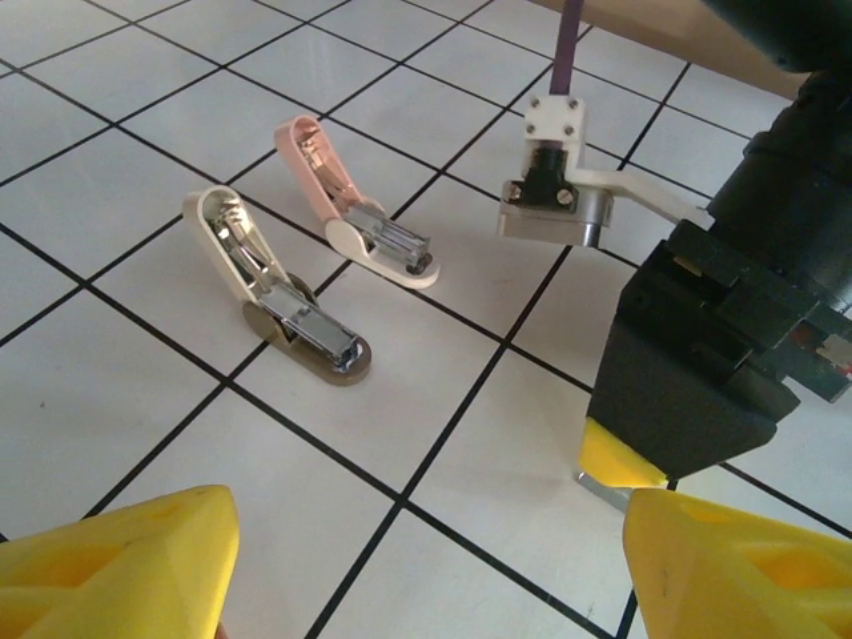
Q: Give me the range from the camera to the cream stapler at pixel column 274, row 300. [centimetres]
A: 25.1 centimeters
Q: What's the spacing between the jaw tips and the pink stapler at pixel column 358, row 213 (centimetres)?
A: 22.1 centimeters
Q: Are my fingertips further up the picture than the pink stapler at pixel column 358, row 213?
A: no
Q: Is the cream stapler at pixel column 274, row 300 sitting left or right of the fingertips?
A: left
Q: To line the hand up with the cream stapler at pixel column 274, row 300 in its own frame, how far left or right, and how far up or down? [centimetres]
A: left 7.3 centimeters, down 3.0 centimeters
